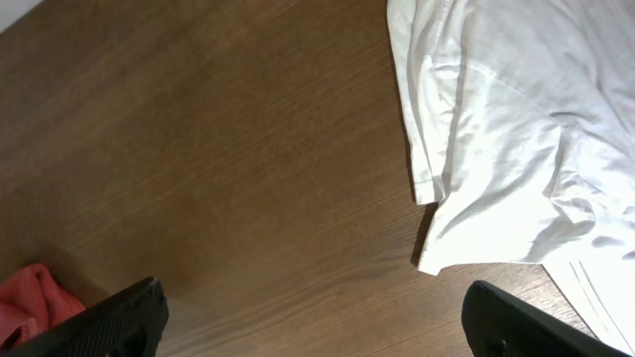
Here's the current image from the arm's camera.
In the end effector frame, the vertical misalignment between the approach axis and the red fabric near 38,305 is 21 cm down.
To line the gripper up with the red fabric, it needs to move 32 cm left.
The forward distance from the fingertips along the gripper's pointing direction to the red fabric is 20 cm.
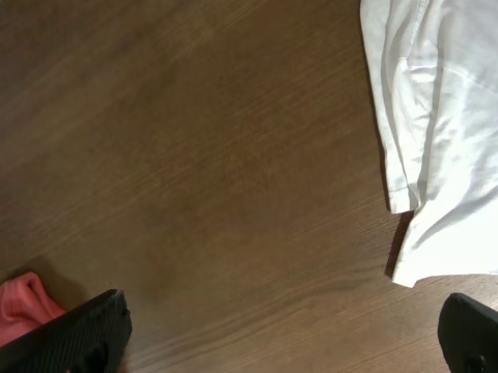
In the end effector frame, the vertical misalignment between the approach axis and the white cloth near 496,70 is 4 cm up.
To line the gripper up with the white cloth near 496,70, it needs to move 18 cm right.
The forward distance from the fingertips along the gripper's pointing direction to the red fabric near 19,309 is 21 cm.
